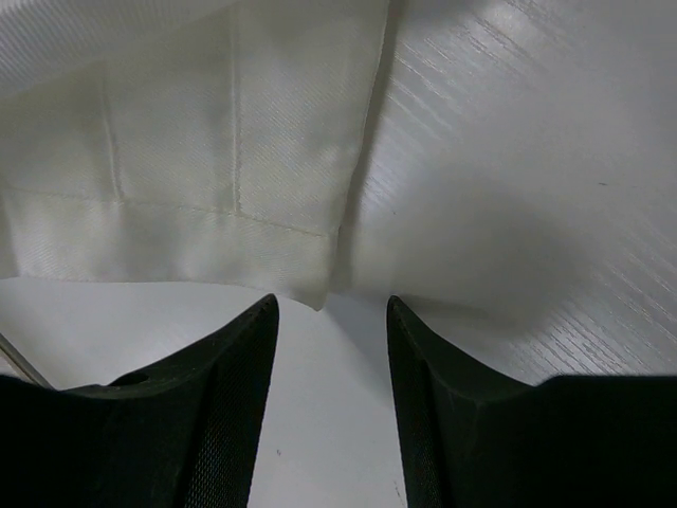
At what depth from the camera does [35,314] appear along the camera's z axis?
31.4 centimetres

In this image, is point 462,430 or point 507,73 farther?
point 507,73

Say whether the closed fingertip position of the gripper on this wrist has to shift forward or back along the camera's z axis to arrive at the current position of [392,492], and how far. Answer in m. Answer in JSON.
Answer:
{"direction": "forward", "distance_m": 0.044}

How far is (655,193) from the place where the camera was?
98mm

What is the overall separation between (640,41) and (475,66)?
35 millimetres

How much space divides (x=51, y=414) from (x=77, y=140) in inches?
4.43

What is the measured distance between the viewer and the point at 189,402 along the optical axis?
6.7 centimetres

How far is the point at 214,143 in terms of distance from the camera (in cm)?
12.9

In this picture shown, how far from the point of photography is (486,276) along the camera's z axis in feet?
0.419

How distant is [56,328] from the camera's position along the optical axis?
0.306 metres

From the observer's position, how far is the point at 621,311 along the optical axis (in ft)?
0.370

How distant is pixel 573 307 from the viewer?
11.9cm

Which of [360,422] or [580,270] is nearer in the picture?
[580,270]

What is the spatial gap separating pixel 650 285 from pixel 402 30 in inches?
3.68

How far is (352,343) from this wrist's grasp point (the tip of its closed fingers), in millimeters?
26

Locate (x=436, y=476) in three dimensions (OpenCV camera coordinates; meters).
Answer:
(0.015, 0.038, 0.069)

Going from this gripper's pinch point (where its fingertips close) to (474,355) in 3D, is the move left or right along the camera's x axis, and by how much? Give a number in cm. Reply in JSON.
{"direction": "right", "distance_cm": 4.9}

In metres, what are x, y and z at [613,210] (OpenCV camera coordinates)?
(0.067, -0.010, 0.104)

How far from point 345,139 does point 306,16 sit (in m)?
0.035

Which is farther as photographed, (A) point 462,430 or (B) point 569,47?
(B) point 569,47

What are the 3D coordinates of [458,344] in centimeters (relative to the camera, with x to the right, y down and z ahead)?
(3.8, 3.2, 14.2)

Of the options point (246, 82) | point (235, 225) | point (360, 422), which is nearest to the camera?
point (246, 82)

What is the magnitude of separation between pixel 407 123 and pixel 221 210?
0.067m

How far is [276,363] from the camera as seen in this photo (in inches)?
7.67

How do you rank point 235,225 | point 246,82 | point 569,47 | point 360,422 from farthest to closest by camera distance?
point 360,422 → point 235,225 → point 246,82 → point 569,47

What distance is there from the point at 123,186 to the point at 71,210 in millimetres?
21

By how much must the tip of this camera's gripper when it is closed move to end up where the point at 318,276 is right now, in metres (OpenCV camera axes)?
(-0.005, -0.010, 0.000)
